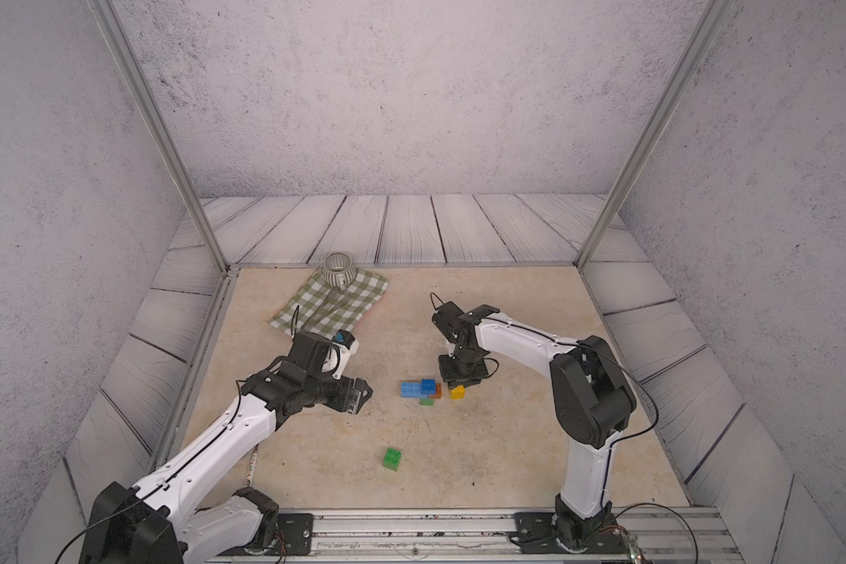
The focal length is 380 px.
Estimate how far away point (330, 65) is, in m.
0.832
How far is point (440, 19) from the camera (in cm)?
76.6
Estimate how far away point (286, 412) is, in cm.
56.8
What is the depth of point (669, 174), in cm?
88.8
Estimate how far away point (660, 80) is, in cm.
85.0
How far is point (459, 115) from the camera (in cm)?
91.5
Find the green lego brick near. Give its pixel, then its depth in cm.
(392, 458), 81.2 cm
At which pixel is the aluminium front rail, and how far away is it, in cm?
(362, 539), 75.1 cm
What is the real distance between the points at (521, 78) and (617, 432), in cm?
74.8
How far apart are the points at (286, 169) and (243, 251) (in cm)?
35.0
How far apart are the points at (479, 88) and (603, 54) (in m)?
0.262
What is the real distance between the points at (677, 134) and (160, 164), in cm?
124.1
